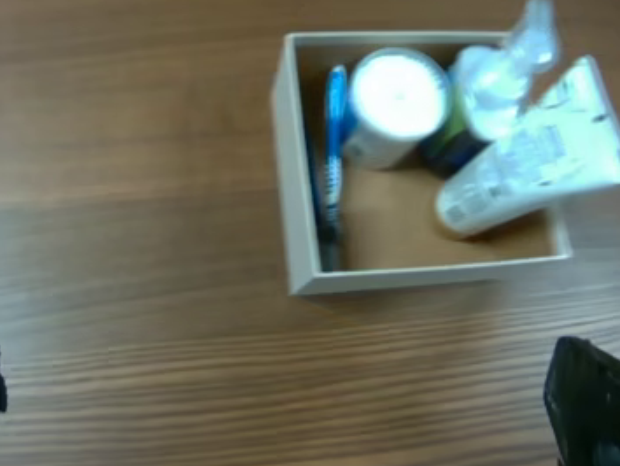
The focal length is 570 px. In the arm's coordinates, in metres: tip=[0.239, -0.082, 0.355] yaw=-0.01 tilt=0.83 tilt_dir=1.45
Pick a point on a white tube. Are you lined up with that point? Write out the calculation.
White tube: pixel (531, 163)
Spot straight below the gripper: (221, 381)
Offset right in the picture: about 0.190 m
Offset up in the picture: about 0.131 m
Picture right, in the arm's axes = (cos(yaw), sin(yaw)) = (cos(-0.01), sin(-0.01)) = (1.000, -0.010)
Picture up, in the arm's axes = (-sin(yaw), cos(yaw)) = (0.010, 1.000)
Move = offset right * picture right + offset up * picture up = 0.190 * (1.000, -0.010) + 0.131 * (0.010, 1.000) = (0.191, 0.129) m
New position = tip + move = (0.239, -0.082) + (0.191, 0.129) = (0.430, 0.047) m
Length of the move = sqrt(0.191^2 + 0.129^2) = 0.230 m
Lined up (within 0.02 m)? 0.230 >= 0.02, so no
